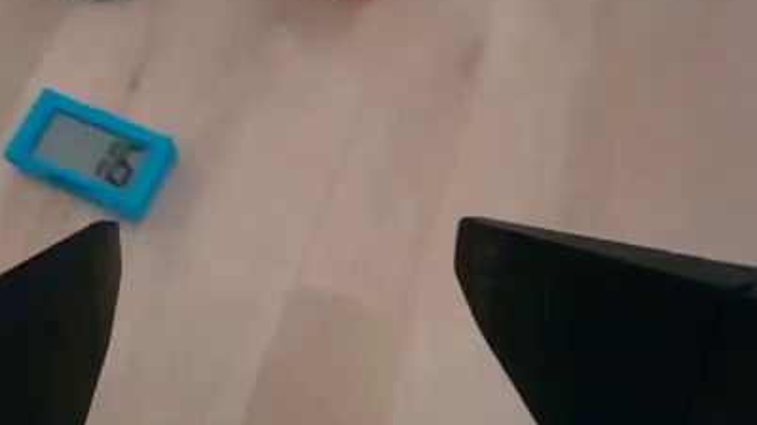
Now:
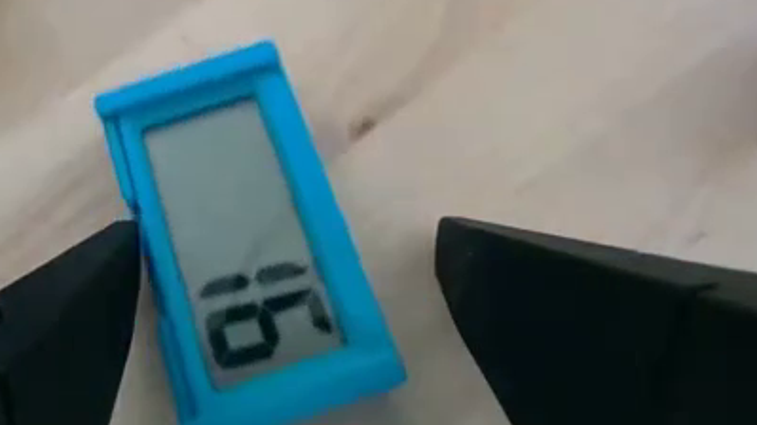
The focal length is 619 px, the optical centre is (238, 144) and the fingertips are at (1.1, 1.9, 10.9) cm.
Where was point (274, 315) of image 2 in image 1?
[125, 161]
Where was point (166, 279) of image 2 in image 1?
[77, 179]
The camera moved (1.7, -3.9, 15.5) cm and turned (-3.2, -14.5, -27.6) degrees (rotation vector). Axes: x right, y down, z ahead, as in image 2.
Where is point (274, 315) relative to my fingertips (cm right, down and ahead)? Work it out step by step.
Match in image 1: (125, 161)
Lens distortion: small
Without the rotation = (125, 161) rotated by (3.2, 14.5, 27.6) degrees = (290, 111)
Parallax in y = 111 − 315 = -204 px
Pixels from centre = 111 − 144 = -33 px
Depth = (focal length × move down − pixels from centre × move ahead) / parallax = (619 × (-3.9) − (-33) × 15.5) / (-204) = (-2414.1 − (-511.5)) / (-204) = -1902.6 / (-204) = 9.3 cm
Right of the camera = (x − centre x) × depth / focal length = (274 − 238) × 9.3 / 619 = 0.5 cm
Down from the camera = (y − centre y) × depth / focal length = (315 − 144) × 9.3 / 619 = 2.6 cm
From the fingertips = (right, down, depth) − fingertips = (0.5, 2.6, 9.3) − (1.1, 1.9, 10.9) = (-0.6, 0.7, -1.6) cm
Would the fingertips close on that exact spot? yes
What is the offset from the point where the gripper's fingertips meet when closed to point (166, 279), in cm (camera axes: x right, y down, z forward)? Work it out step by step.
Match in image 1: (77, 179)
Lens distortion: small
Without the rotation = (77, 179) rotated by (3.2, 14.5, 27.6) degrees = (241, 105)
Parallax in y = 105 − 279 = -174 px
Pixels from centre = 105 − 144 = -39 px
Depth = (focal length × move down − pixels from centre × move ahead) / parallax = (619 × (-3.9) − (-39) × 15.5) / (-174) = (-2414.1 − (-604.5)) / (-174) = -1809.6 / (-174) = 10.4 cm
Right of the camera = (x − centre x) × depth / focal length = (166 − 238) × 10.4 / 619 = -1.2 cm
Down from the camera = (y − centre y) × depth / focal length = (279 − 144) × 10.4 / 619 = 2.3 cm
From the fingertips = (right, down, depth) − fingertips = (-1.2, 2.3, 10.4) − (1.1, 1.9, 10.9) = (-2.3, 0.4, -0.5) cm
Would the fingertips close on that exact spot? maybe
